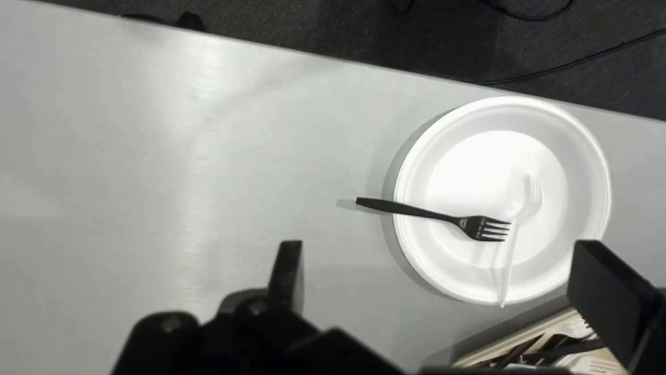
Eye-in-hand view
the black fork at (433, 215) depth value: 523 mm
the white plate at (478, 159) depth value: 529 mm
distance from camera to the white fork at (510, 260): 548 mm
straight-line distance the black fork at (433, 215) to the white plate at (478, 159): 77 mm
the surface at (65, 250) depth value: 549 mm
